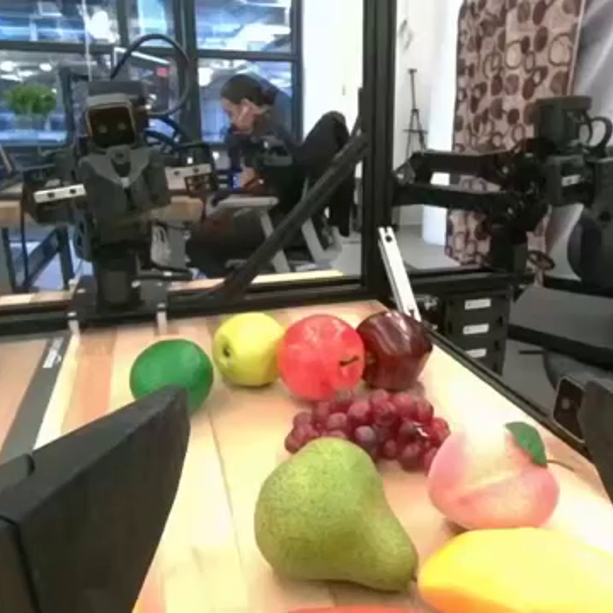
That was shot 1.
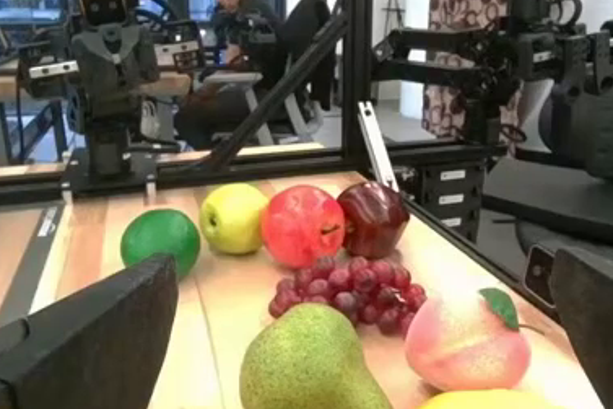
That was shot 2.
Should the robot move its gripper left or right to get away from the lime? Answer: right
